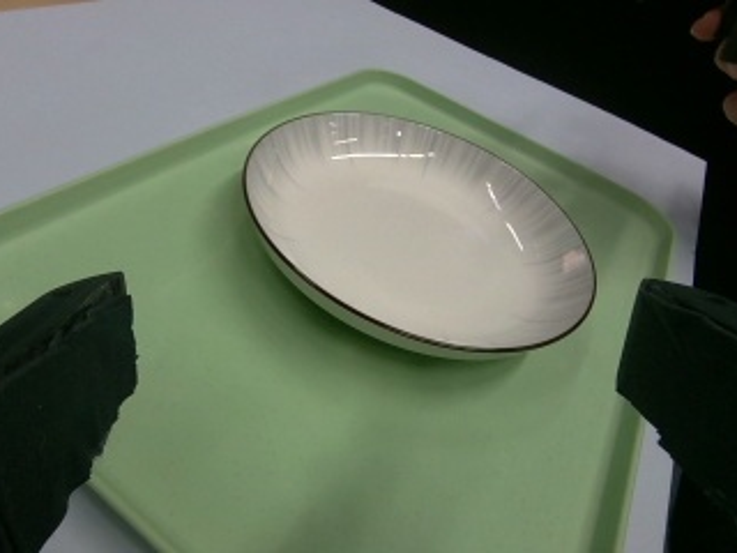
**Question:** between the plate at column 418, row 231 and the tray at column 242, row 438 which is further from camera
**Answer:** the plate

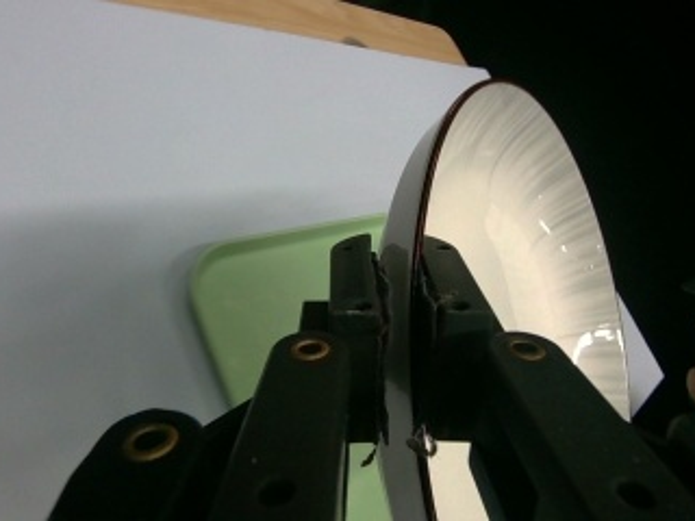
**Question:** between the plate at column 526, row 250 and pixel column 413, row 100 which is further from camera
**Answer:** pixel column 413, row 100

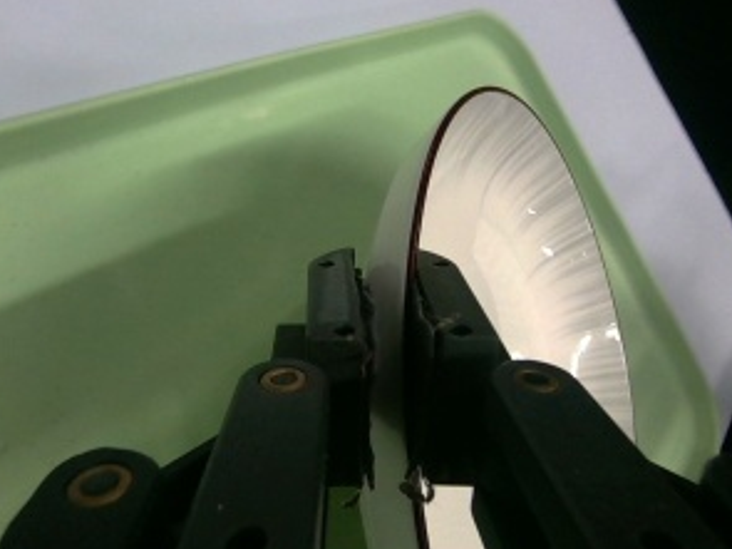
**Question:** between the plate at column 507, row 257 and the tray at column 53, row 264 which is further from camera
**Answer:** the plate

